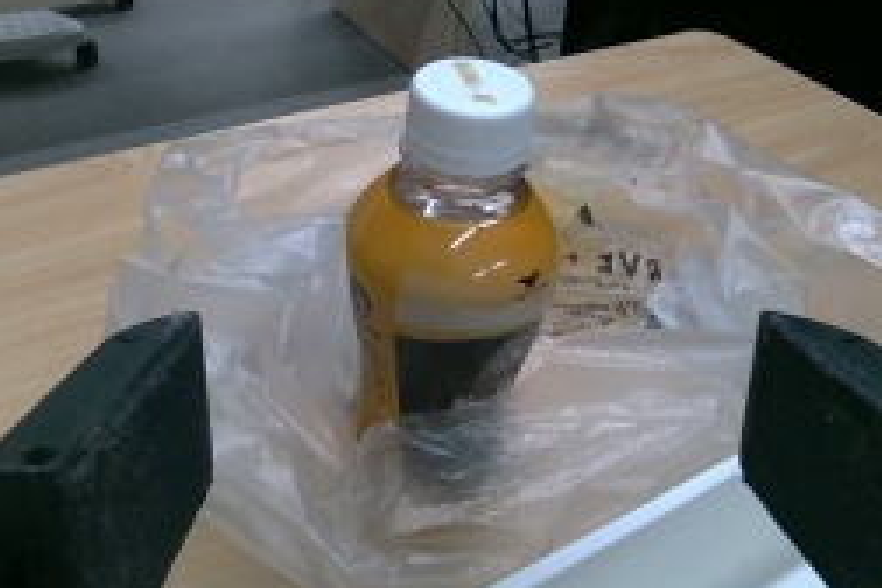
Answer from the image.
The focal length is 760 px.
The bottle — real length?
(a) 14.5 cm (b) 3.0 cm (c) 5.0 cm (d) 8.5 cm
(d)
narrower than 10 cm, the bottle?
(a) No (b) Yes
(b)
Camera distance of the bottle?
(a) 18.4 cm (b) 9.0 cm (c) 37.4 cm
(a)
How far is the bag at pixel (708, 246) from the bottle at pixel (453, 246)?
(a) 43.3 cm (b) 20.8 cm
(b)
